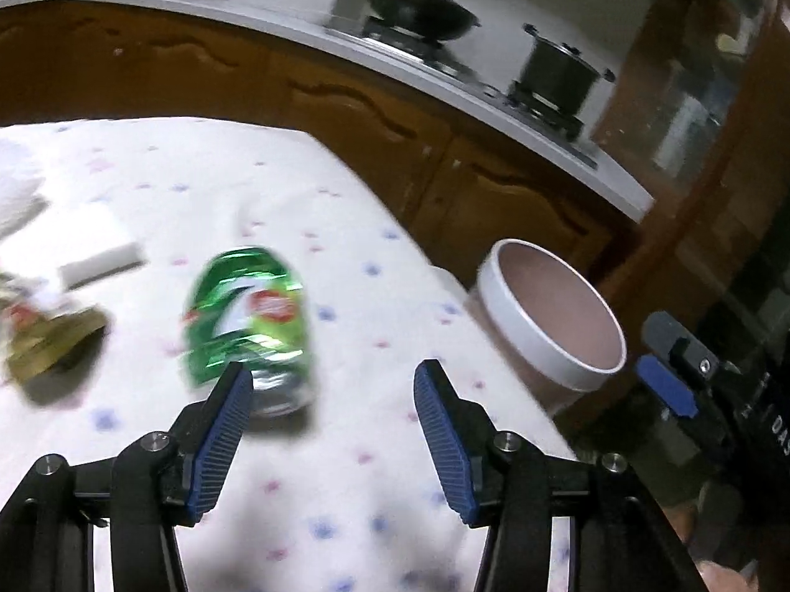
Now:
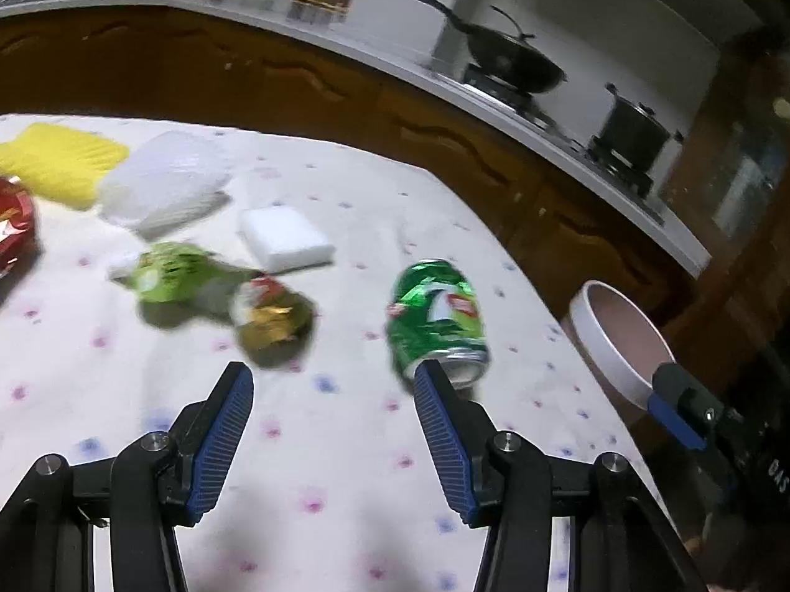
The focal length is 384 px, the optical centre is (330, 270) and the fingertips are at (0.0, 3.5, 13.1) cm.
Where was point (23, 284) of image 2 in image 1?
out of view
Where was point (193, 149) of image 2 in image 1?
[4, 158]
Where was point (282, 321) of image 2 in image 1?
[40, 352]
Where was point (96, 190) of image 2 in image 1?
out of view
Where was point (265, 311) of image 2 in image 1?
[20, 344]
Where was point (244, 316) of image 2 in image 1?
[3, 351]
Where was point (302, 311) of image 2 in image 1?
[70, 335]
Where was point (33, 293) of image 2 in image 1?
out of view
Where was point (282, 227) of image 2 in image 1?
[81, 231]
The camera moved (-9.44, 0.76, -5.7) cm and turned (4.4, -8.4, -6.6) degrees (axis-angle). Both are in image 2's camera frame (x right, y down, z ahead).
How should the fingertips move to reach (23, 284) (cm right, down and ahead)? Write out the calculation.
In image 1: out of view, so can't triangulate
Depth: about 19.3 cm
Right of the camera: about -20.2 cm
Down from the camera: about 0.9 cm
From the fingertips = (right, down, depth) - fingertips = (-20.2, 0.9, 19.3) - (0.0, 3.5, 13.1) = (-20.2, -2.6, 6.2) cm
Would closing now pinch that exact spot? no
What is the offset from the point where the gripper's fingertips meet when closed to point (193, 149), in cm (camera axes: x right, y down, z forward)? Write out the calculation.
In image 1: (4, 158)
Lens distortion: too large to triangulate
Depth: about 30.7 cm
Right of the camera: about -11.8 cm
Down from the camera: about -10.5 cm
From the fingertips = (right, down, depth) - fingertips = (-11.8, -10.5, 30.7) - (0.0, 3.5, 13.1) = (-11.8, -14.0, 17.6) cm
Would closing now pinch that exact spot? no
